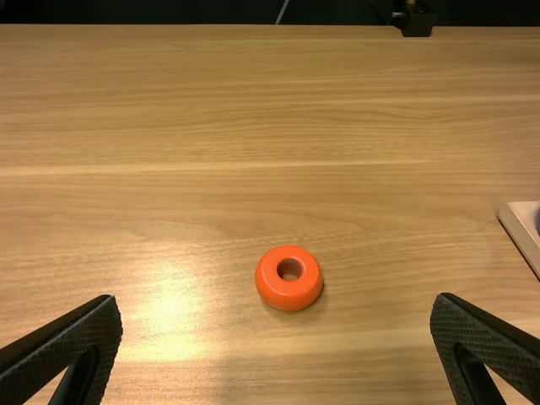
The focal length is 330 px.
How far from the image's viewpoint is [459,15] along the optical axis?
0.577m

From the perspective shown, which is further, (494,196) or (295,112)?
(295,112)

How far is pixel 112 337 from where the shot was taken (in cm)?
7.7

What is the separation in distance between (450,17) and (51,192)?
66.7cm

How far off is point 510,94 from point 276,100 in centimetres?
29.6

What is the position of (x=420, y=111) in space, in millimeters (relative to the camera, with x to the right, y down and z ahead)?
(169, -102, 377)

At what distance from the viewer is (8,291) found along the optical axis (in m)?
0.213

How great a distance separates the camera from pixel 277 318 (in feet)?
0.677

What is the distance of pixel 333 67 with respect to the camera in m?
0.446

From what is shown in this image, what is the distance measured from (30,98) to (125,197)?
21.6cm

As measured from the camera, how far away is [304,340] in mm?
197

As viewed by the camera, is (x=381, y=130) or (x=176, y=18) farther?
(x=176, y=18)

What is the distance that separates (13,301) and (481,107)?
0.481 metres

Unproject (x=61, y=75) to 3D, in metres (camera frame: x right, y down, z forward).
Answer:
(-0.265, -0.157, 0.409)

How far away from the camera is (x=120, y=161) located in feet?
0.994

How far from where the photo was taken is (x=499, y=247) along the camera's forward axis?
0.248 m

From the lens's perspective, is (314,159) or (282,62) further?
(282,62)
